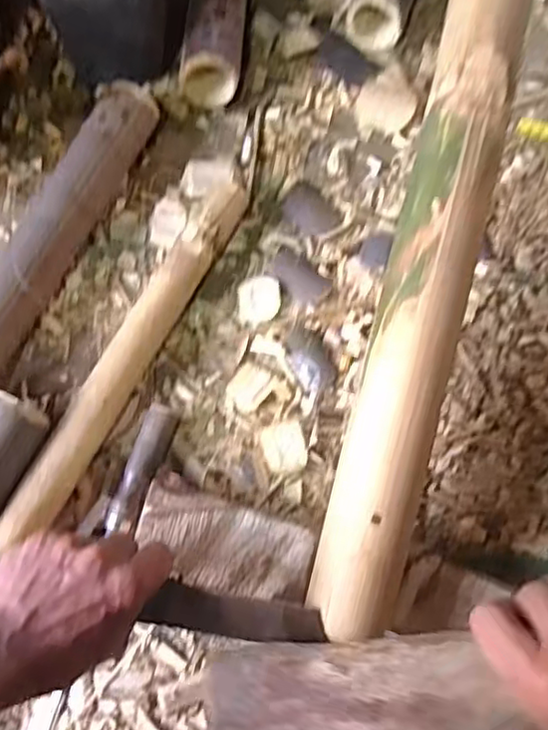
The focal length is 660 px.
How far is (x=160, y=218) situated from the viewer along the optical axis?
64.1cm

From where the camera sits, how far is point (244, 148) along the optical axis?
673mm

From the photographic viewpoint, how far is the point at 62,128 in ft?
2.21

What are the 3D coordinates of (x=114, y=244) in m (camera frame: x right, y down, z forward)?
(-0.153, -0.111, 0.631)

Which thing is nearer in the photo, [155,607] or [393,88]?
[155,607]

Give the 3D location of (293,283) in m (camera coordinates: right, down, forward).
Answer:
(0.016, -0.071, 0.615)

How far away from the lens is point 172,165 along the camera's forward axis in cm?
66.7

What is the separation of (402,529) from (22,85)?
0.57m

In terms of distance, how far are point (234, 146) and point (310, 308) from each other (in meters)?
0.19

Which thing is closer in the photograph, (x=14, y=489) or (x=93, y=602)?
(x=93, y=602)

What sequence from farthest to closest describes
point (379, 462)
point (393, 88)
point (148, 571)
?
point (393, 88) > point (379, 462) > point (148, 571)

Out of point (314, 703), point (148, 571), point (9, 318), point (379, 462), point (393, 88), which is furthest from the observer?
point (393, 88)

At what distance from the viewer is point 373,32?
2.212 ft

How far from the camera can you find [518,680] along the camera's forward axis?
1.097 feet

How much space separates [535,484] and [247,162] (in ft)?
1.30

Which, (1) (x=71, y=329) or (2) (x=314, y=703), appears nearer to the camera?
(2) (x=314, y=703)

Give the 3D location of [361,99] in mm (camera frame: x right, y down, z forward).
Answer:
(82, -255, 686)

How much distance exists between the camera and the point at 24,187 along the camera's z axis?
2.141ft

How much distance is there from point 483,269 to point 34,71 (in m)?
0.48

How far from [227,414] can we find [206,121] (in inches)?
11.99

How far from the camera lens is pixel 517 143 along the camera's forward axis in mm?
680

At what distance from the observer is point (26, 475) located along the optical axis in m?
0.52

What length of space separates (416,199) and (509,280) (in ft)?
0.55
